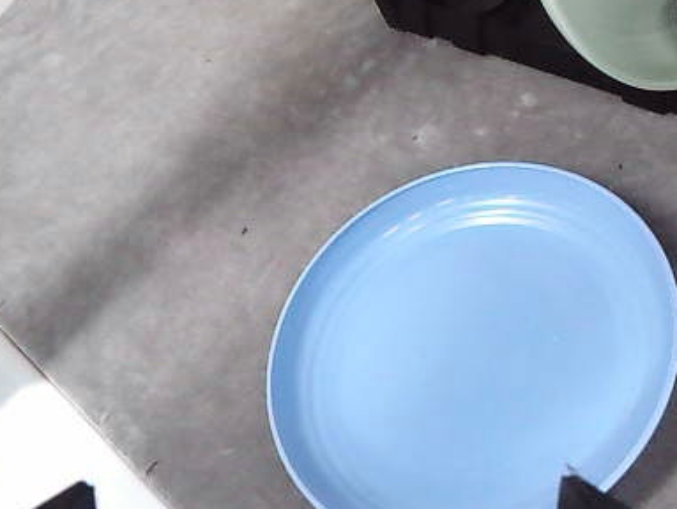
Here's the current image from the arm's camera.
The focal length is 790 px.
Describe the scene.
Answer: A round blue plate lies on a mottled grey surface, with nothing on it. Part of a pale green rounded dish and something black show at the top right, and dark gripper tips poke in at the bottom edge.
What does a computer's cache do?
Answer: It keeps frequently used data close at hand so it can be accessed faster.
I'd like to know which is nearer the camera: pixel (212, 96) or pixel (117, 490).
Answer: pixel (117, 490)
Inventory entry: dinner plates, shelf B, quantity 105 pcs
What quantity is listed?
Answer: The listed quantity is 105 pcs.
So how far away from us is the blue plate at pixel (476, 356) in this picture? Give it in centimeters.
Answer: 38.1
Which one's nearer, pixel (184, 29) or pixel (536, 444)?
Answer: pixel (536, 444)
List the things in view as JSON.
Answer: ["blue plate", "pale green rounded dish", "black object", "grey surface", "dark gripper tips"]
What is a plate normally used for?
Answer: A plate is normally used for serving or eating food.
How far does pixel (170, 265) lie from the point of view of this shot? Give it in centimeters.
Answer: 52.4
